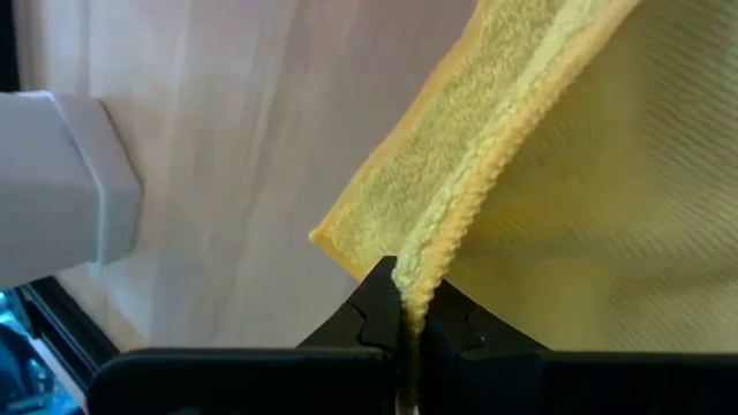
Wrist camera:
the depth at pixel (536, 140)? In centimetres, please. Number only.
10.9
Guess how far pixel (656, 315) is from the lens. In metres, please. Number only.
0.109
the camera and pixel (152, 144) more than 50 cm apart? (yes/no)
No.
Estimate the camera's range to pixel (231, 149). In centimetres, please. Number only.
19.3
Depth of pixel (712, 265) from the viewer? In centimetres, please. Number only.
10.1
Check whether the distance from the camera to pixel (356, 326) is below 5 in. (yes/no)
Yes.
